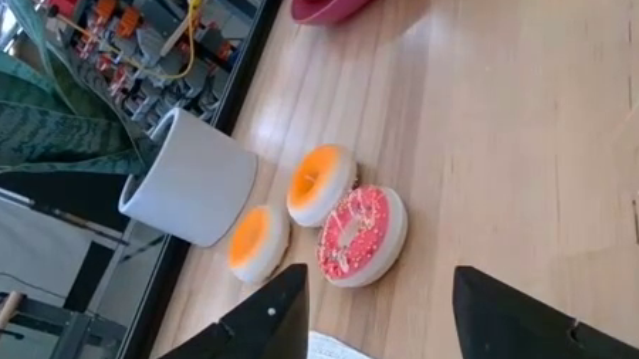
TCP to the donut at (364, 232) along tool axis: 3.4 inches
